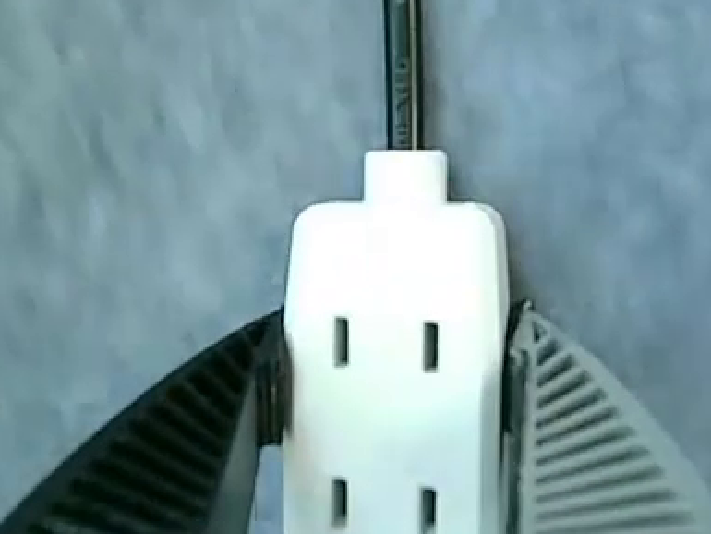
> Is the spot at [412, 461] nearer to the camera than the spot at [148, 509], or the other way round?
Closer: the spot at [148, 509]
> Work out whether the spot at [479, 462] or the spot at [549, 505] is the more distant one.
The spot at [479, 462], it's more distant.
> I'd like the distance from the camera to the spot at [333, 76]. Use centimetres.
Looks like 11.2 centimetres.
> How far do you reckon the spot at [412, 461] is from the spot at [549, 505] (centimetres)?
Somewhere around 3.1 centimetres.
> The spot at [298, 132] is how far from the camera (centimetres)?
The spot at [298, 132] sits about 11.6 centimetres away.
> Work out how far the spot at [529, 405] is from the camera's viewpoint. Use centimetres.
Around 10.4 centimetres.
